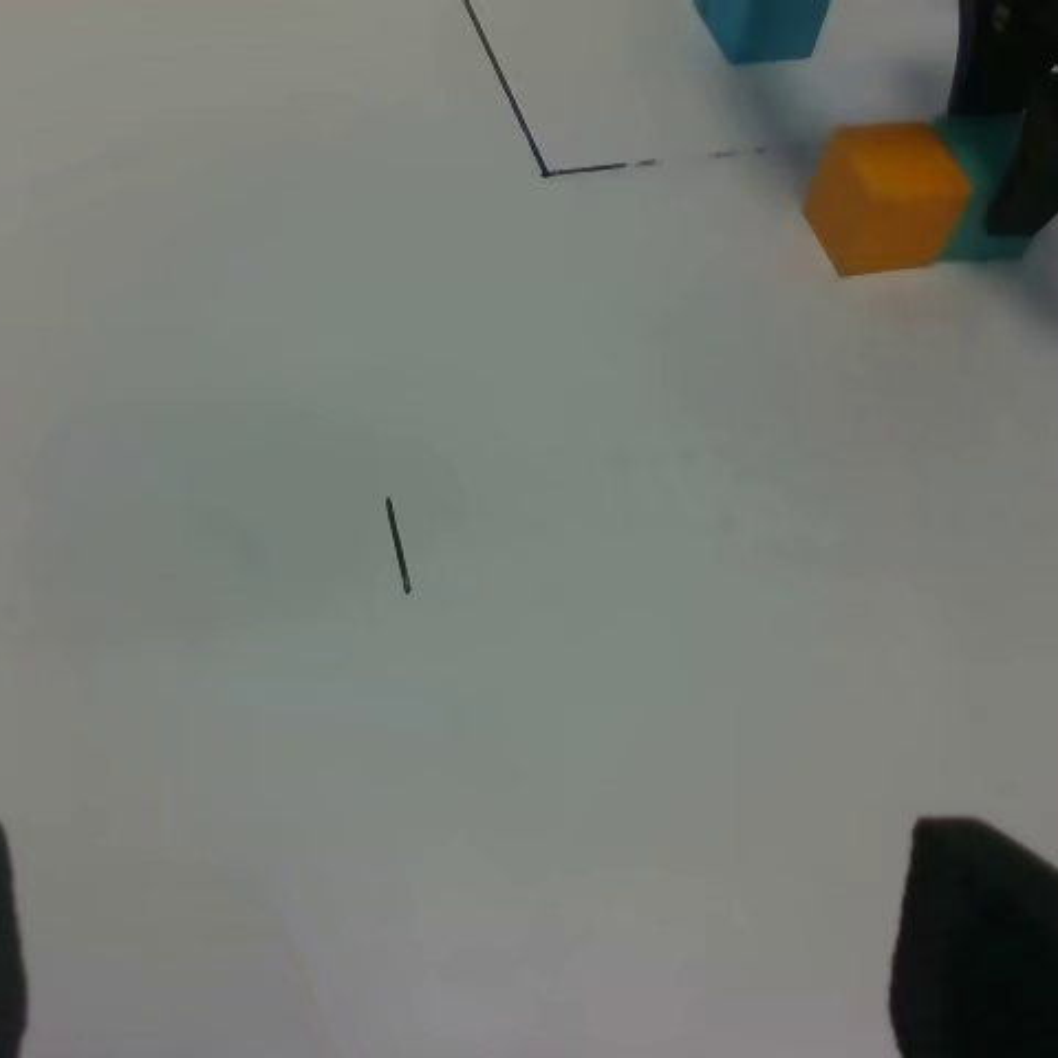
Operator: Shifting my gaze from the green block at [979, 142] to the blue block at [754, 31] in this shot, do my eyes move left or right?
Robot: Left.
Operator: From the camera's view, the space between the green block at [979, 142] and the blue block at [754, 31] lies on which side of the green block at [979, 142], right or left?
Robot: Left.
